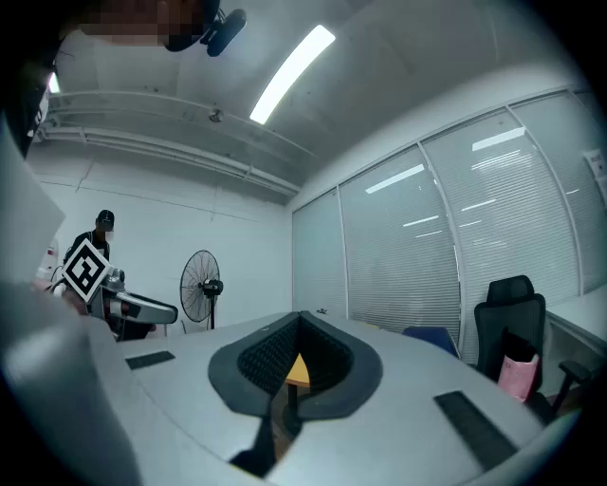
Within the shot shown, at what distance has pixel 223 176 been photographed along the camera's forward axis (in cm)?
240.9

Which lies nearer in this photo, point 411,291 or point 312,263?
point 411,291

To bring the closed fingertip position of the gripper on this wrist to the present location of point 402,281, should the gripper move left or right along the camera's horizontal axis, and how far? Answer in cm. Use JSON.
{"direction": "right", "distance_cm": 89.9}

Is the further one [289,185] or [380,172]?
[289,185]

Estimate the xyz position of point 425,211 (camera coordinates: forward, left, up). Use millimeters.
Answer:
(1039, -1083, 263)

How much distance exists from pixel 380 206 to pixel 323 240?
0.89 meters

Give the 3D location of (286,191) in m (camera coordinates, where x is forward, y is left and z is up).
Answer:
(2.683, 0.317, 0.957)

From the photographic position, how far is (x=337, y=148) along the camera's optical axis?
203.5cm

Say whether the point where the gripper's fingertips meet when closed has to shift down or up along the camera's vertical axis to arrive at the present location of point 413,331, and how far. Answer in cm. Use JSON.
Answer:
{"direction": "down", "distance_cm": 53.7}

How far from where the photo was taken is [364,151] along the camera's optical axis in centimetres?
162.8

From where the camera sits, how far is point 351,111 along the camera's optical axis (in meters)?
1.82

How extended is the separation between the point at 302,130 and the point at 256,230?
198.8 cm

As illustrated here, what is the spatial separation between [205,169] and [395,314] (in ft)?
11.53

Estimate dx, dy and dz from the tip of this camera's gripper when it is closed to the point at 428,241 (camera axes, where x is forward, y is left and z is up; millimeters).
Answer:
(888, -1066, 47)

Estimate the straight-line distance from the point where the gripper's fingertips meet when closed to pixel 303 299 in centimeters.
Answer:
219.2

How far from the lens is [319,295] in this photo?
190.1 cm

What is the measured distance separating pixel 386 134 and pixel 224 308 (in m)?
3.22

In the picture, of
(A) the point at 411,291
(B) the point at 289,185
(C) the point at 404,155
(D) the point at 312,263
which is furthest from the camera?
(B) the point at 289,185

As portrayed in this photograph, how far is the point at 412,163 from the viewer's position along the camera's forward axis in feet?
3.77

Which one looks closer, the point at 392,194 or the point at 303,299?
the point at 392,194

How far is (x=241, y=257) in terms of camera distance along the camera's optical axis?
2.22 m

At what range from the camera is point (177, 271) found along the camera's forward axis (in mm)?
1634

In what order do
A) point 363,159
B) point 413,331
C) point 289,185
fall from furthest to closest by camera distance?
point 289,185, point 363,159, point 413,331

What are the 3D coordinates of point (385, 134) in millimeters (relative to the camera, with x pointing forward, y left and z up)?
(1392, -1015, 1315)

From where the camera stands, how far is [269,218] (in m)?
2.74

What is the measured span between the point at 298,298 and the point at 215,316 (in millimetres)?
1294

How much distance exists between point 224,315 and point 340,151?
3.04 metres
